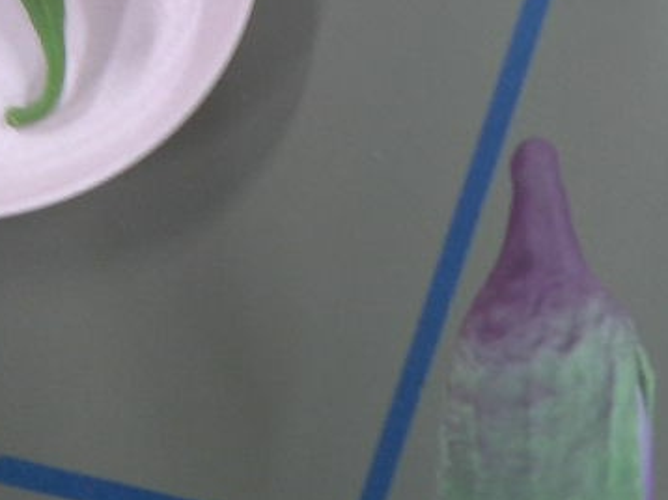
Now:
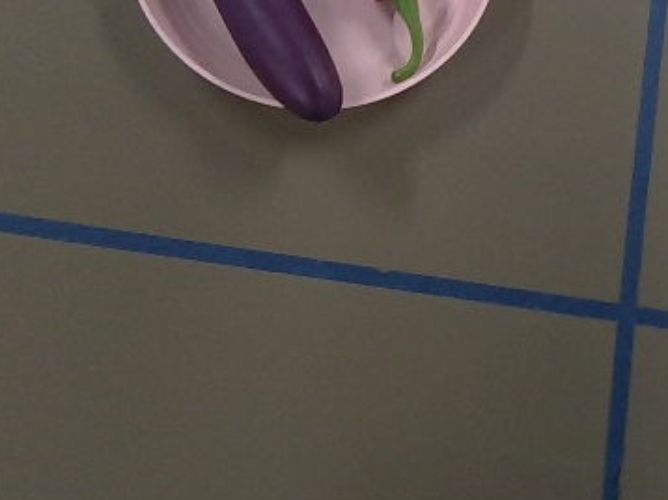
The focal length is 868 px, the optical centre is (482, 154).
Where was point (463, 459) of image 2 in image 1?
out of view
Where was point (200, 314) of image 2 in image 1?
out of view
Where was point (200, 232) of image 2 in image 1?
out of view
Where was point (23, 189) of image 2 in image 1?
out of view
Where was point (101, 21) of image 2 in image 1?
out of view
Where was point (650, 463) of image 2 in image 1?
out of view
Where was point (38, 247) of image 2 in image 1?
out of view
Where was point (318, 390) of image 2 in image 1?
out of view
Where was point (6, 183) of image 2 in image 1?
out of view
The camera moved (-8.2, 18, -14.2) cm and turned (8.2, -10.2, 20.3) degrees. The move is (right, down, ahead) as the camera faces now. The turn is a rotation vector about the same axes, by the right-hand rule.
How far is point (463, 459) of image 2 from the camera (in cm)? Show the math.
In image 1: out of view, so can't triangulate
Depth ≈ 42.4 cm
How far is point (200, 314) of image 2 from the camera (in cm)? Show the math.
In image 1: out of view, so can't triangulate
Depth ≈ 43.1 cm
